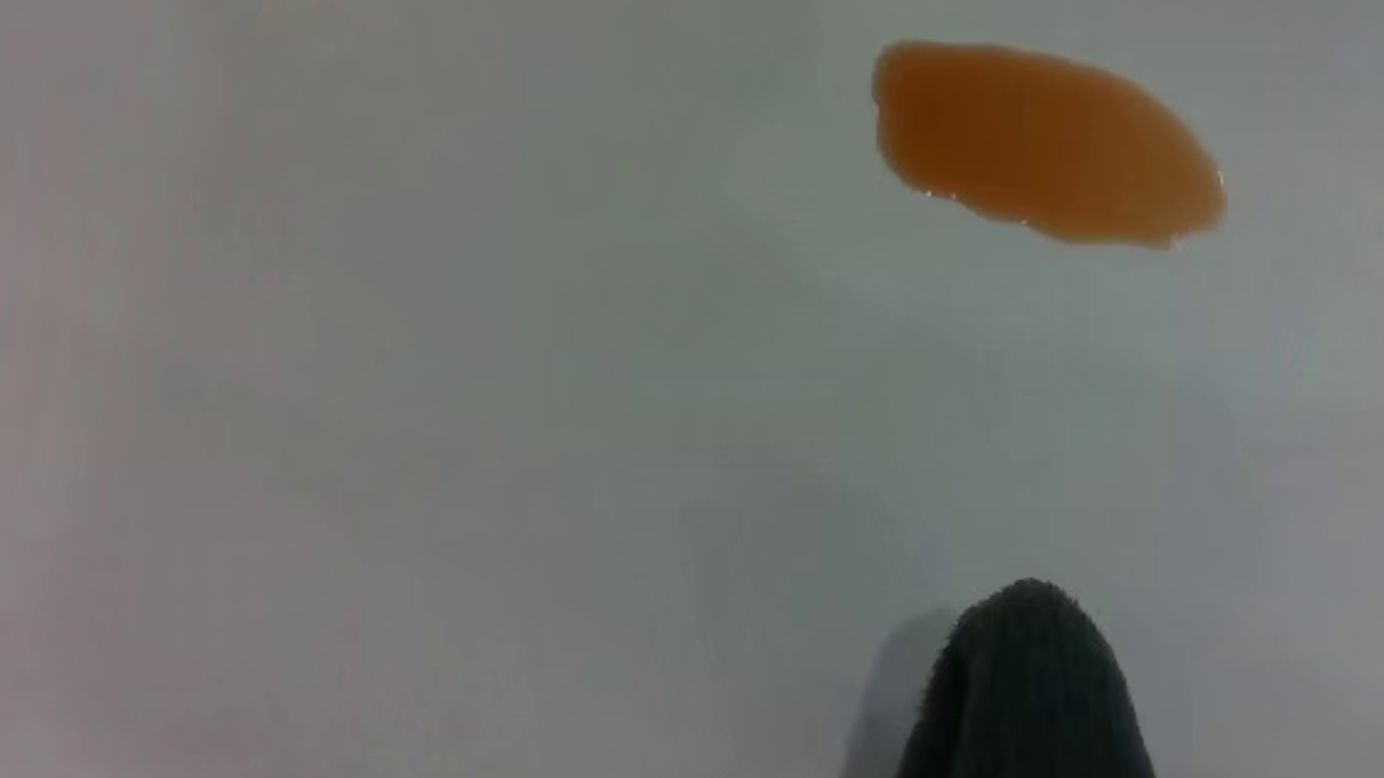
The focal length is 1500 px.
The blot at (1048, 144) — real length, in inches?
2.7 inches.
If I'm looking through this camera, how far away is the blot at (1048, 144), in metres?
0.273 metres.
